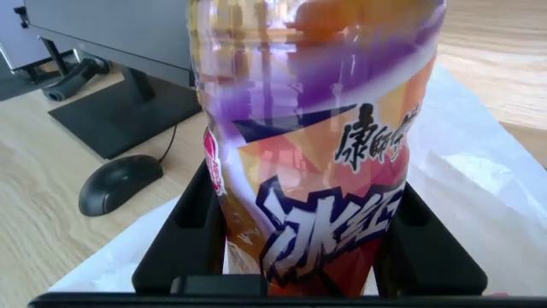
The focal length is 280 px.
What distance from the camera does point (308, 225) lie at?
7.0 centimetres

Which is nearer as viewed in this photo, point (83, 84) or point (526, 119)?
point (526, 119)

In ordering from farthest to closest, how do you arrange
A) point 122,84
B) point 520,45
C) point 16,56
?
point 16,56
point 122,84
point 520,45

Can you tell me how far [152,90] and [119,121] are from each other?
0.079 m

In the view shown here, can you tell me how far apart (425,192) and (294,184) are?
236mm

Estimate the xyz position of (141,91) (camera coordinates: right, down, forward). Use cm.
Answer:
(-20.1, -9.6, 42.5)

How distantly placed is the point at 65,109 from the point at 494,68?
1.962 feet

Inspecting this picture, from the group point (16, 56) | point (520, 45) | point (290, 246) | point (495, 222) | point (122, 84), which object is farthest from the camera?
point (16, 56)

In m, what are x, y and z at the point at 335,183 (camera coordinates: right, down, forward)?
(0.015, 0.007, 0.065)

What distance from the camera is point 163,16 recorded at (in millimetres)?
245

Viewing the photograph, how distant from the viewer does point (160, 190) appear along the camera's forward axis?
0.954ft

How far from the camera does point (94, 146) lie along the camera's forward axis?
1.159ft

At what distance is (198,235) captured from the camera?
78 millimetres

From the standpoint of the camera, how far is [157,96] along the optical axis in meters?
0.441

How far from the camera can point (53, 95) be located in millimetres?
499

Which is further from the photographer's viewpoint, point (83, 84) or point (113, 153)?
point (83, 84)

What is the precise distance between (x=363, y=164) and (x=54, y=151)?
430 millimetres

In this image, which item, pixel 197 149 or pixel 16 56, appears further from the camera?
pixel 16 56

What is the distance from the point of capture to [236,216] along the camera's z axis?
0.080m

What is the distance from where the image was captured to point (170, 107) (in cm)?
41.1

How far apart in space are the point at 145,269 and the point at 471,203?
0.269 metres

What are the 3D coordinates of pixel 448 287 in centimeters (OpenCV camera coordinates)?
(4.0, 3.0, 6.3)

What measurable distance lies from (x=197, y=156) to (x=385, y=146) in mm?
289
